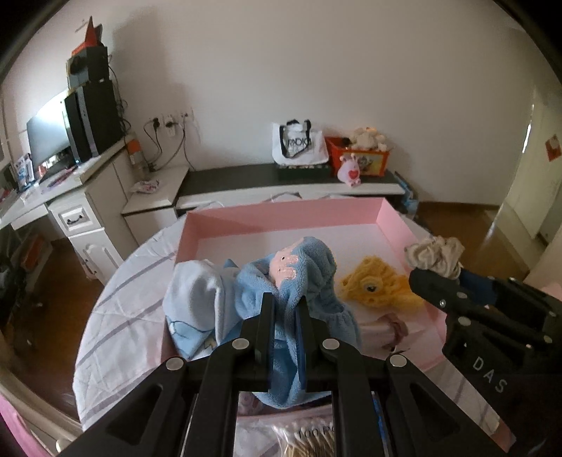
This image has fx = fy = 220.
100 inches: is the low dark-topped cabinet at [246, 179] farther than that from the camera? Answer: No.
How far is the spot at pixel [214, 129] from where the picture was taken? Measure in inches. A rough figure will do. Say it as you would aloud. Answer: Forty-two inches.
